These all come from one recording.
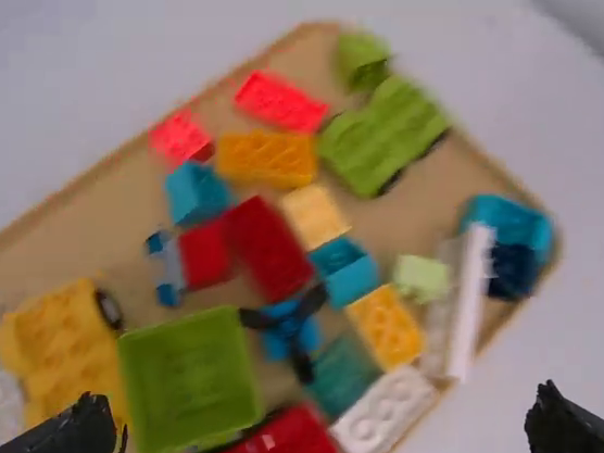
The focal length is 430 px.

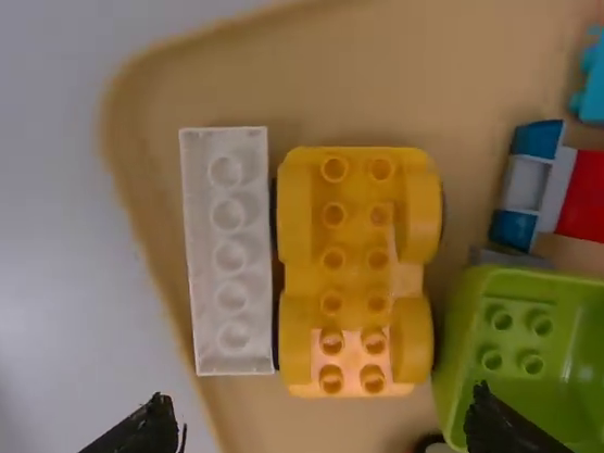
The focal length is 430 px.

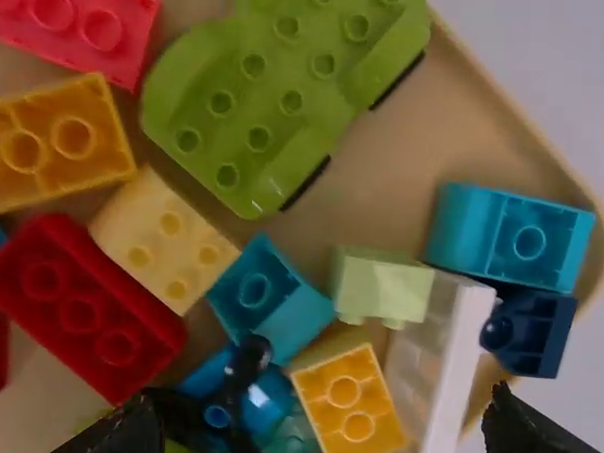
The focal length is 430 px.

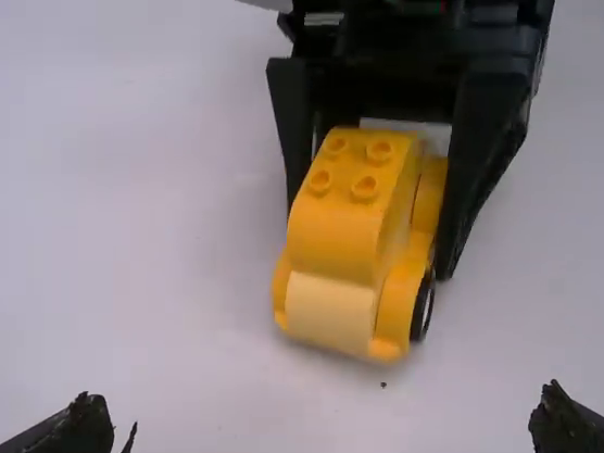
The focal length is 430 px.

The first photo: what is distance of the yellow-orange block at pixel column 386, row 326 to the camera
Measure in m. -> 0.264
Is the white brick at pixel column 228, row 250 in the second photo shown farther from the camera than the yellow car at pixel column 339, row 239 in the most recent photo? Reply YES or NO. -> YES
